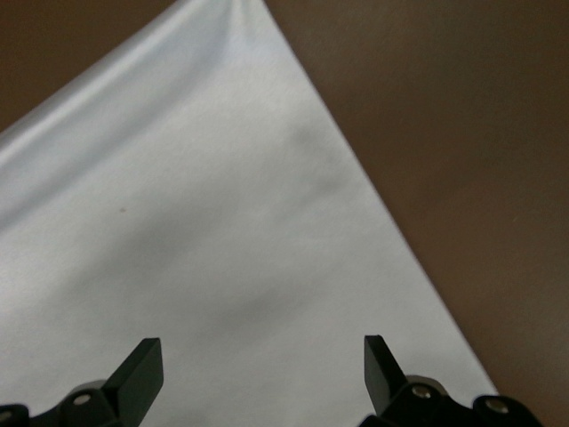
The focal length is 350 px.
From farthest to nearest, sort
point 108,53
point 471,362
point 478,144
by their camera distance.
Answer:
point 471,362 > point 478,144 > point 108,53

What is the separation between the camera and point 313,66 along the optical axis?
8.56 inches

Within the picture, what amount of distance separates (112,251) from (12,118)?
0.100 meters

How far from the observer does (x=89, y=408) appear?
3.89 inches

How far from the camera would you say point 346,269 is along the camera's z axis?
0.843 feet

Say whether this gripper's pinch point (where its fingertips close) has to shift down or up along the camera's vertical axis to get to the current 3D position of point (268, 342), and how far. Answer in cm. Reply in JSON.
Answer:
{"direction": "down", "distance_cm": 3.9}

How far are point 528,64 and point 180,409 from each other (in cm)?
36.2

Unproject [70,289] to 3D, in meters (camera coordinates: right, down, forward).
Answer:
(-0.152, 0.052, 0.240)

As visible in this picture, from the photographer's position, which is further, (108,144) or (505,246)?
(505,246)

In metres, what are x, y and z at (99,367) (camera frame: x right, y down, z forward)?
(-0.142, 0.116, 0.258)

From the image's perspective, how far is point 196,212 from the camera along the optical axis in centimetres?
23.4

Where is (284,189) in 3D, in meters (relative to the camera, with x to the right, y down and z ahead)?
(-0.001, -0.018, 0.236)

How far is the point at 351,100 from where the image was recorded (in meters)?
0.226

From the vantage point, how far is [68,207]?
224mm

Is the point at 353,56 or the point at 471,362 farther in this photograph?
the point at 471,362

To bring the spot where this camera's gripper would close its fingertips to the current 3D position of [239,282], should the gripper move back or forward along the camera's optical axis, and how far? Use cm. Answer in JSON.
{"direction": "forward", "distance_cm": 8.8}

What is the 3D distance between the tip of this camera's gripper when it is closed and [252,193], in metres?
0.103

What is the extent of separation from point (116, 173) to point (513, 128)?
273mm

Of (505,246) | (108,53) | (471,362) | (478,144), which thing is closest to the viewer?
(108,53)

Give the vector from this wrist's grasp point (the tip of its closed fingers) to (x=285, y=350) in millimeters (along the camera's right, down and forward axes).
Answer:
(10, 47, 107)

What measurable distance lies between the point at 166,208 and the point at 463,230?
0.712 ft

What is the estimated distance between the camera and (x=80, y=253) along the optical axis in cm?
23.4

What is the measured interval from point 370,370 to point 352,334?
5.57 inches

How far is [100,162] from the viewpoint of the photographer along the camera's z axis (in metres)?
0.219

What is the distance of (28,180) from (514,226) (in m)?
0.343

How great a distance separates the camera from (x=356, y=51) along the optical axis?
21.7cm

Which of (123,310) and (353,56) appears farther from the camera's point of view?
(123,310)
